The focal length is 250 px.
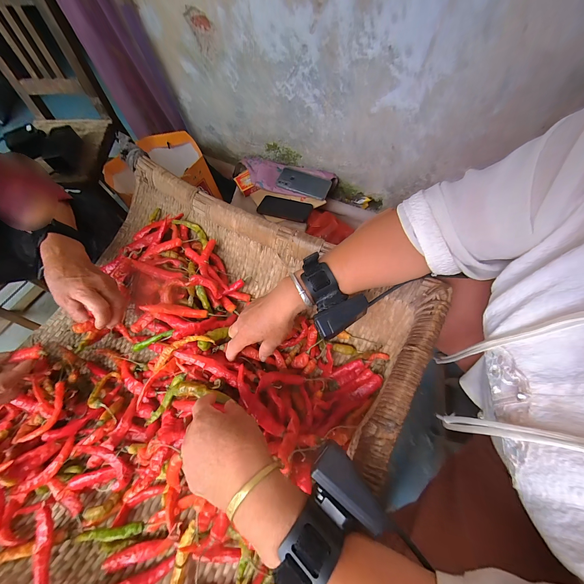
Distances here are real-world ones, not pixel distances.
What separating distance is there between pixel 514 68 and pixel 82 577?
3.460 feet

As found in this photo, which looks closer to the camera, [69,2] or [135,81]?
[69,2]

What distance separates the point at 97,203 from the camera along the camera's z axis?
0.496 meters

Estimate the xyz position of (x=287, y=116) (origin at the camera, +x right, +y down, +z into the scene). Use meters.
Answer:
(-0.013, -0.499, 0.718)

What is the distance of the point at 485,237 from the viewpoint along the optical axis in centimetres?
24.3

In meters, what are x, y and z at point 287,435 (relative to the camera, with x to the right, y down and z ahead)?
(-0.005, 0.165, 0.290)

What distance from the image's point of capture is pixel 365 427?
28.4 cm

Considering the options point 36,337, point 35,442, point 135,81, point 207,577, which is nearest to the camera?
point 207,577

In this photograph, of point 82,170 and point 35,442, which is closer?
point 35,442

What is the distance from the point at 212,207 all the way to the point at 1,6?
2.541 ft

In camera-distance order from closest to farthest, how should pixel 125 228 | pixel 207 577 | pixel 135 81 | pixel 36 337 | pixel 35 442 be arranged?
pixel 207 577, pixel 35 442, pixel 36 337, pixel 125 228, pixel 135 81

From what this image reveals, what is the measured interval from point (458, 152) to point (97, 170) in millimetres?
996

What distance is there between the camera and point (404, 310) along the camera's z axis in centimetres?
35.9

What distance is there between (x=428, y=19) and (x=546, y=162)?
0.505m

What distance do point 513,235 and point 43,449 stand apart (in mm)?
593

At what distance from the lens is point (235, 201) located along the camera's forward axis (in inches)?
31.56

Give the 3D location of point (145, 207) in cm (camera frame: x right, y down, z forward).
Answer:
(-30.1, -17.4, 52.0)

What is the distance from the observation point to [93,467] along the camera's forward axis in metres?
0.342

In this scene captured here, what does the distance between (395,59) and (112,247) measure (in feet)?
2.337

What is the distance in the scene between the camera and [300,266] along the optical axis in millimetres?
422

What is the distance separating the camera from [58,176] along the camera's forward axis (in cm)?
68.1

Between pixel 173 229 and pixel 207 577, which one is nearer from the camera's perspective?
pixel 207 577

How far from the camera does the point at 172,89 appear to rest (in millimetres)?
730
